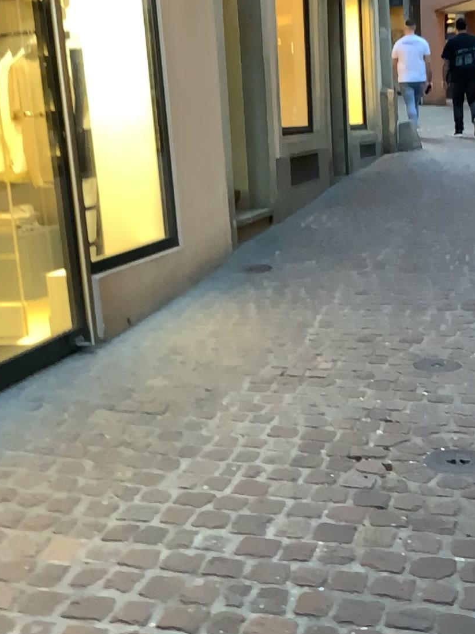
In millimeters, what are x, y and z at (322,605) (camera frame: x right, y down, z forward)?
(190, 646, 2056)

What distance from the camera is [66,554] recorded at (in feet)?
7.67

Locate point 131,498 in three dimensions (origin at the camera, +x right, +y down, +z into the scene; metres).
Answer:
(-0.30, 0.51, 2.62)

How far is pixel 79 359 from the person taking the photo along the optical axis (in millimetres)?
3910

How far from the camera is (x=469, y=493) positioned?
253cm

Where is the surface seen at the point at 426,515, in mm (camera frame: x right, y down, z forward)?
(500, 525, 2427)

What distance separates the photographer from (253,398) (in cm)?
336

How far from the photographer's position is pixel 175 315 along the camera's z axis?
4.58 metres

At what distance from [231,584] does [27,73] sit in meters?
2.61

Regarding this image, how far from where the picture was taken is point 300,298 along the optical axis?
4.78m

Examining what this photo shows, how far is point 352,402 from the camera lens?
3268mm

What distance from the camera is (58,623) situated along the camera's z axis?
205cm

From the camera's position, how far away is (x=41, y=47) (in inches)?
159
